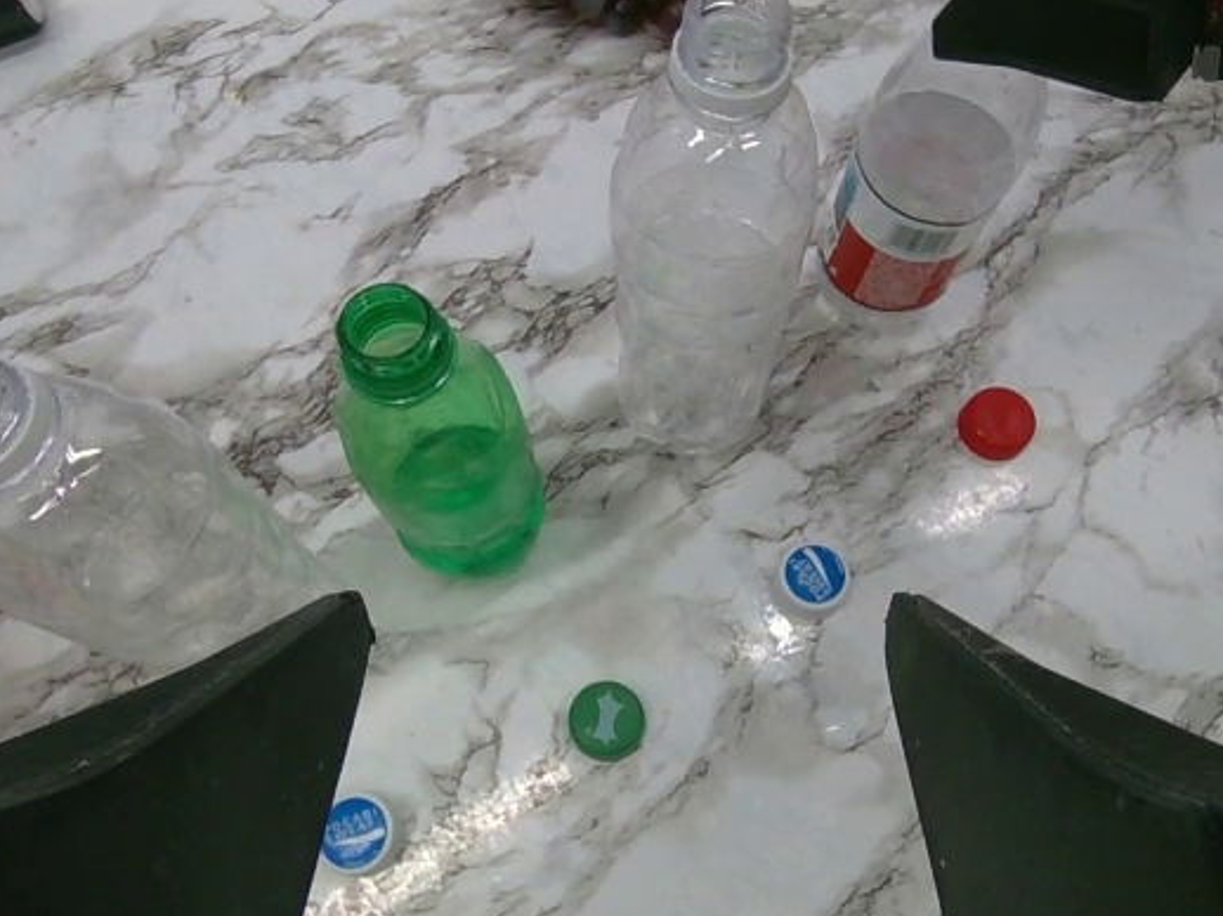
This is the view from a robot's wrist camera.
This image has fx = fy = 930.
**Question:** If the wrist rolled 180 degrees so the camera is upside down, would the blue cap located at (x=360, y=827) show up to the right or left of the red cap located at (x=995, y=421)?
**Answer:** right

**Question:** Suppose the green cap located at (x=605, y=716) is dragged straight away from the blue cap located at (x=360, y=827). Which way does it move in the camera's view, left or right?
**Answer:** right

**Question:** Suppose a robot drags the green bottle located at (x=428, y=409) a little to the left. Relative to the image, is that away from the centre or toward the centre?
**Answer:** away from the centre

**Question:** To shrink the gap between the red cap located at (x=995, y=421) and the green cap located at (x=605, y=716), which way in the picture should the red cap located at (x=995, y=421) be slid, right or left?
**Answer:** left

